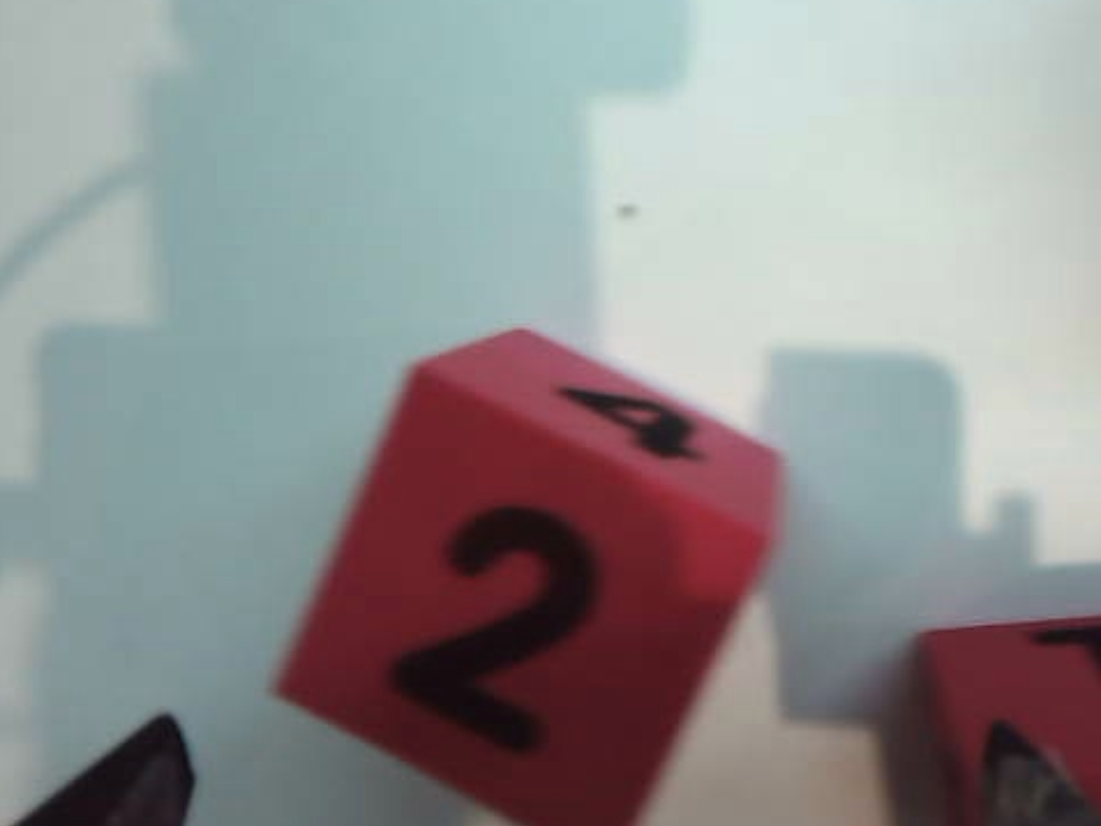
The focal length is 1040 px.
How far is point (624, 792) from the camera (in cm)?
13.5
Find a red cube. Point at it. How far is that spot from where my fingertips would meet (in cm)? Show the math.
Where the fingertips would meet: pixel (577, 759), depth ≈ 9.5 cm
Red cube: pixel (527, 594), depth ≈ 13.4 cm
Ahead = object depth - fingertip depth = 13.4 - 9.5 = 3.9 cm
Right of the fingertips ≈ -1.0 cm
Down from the fingertips ≈ -0.5 cm
Distance = √(ahead² + right² + down²) = √(3.9² + (-1.0)² + (-0.5)²) = 4.1 cm
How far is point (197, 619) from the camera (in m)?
0.195
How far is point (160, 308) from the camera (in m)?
0.190
